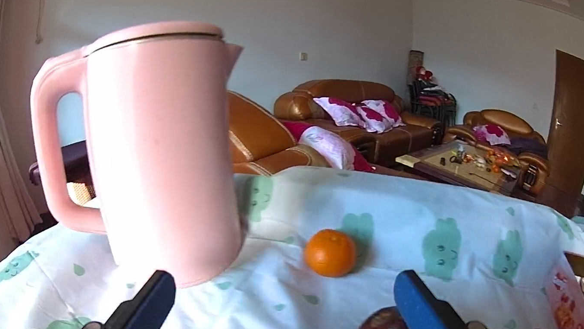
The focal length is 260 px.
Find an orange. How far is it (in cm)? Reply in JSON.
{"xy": [330, 249], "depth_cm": 22.6}
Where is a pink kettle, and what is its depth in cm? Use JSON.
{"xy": [148, 84], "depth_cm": 14.7}
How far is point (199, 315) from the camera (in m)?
0.187
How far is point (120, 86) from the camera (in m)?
0.142
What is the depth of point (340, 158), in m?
1.241
